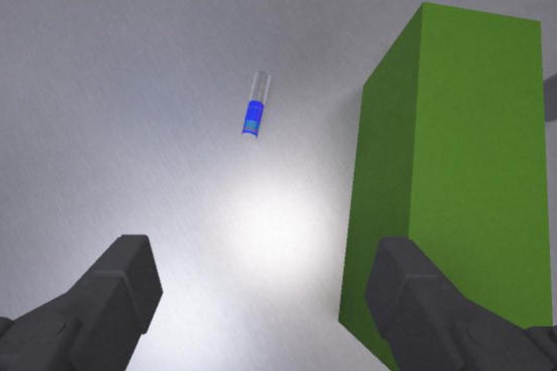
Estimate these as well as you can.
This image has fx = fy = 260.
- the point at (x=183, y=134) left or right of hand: Left
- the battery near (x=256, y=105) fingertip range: 11 centimeters
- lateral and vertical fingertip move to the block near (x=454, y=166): 7 centimeters right; 2 centimeters up
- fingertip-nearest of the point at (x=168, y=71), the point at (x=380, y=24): The point at (x=168, y=71)
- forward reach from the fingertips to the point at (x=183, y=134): 10 centimeters
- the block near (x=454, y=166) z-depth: 10 centimeters
